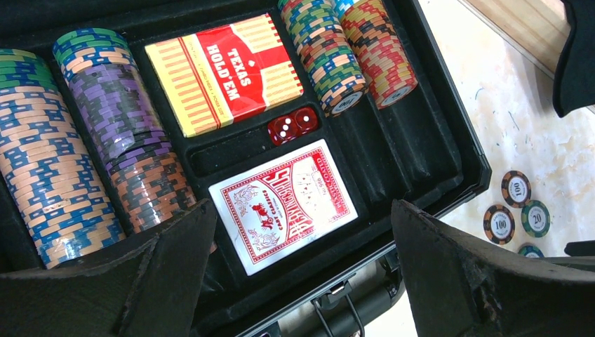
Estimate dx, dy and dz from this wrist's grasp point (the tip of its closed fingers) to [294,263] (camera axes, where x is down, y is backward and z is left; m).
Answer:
(0.045, -0.056, 0.006)

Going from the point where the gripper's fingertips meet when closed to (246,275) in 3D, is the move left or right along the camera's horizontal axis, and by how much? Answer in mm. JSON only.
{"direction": "left", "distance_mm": 37}

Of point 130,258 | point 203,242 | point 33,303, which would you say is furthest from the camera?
point 203,242

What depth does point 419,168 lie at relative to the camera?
0.881ft

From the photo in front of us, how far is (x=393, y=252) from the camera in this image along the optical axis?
0.711 ft

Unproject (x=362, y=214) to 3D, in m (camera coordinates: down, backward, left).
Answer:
(0.035, -0.231, -0.046)

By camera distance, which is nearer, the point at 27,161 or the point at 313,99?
the point at 27,161

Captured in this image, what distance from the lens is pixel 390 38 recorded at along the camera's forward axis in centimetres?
23.5

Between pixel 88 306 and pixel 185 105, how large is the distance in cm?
15.7

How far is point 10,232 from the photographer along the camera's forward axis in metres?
0.157

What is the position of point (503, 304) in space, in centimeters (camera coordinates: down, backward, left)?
(3.0, -6.6, -4.4)

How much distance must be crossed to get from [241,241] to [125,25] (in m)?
0.152

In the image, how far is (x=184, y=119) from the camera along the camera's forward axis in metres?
0.197

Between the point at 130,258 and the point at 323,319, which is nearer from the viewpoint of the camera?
the point at 130,258

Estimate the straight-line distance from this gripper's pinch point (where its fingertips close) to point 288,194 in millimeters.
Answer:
66

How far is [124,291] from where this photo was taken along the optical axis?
0.074 metres

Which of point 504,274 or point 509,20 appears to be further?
point 509,20

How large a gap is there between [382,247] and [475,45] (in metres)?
0.260

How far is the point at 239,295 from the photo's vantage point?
0.190 meters

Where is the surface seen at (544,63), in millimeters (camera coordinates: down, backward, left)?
(-121, -345, -279)

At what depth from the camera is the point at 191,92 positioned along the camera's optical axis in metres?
0.200

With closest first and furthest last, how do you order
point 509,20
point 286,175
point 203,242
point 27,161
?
point 203,242 → point 27,161 → point 286,175 → point 509,20

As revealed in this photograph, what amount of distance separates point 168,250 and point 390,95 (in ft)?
0.661

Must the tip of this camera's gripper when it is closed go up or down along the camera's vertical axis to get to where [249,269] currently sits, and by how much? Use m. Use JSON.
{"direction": "down", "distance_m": 0.048}

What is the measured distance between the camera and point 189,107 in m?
0.199

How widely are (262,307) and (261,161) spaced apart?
0.095m

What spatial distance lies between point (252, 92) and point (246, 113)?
0.053 feet
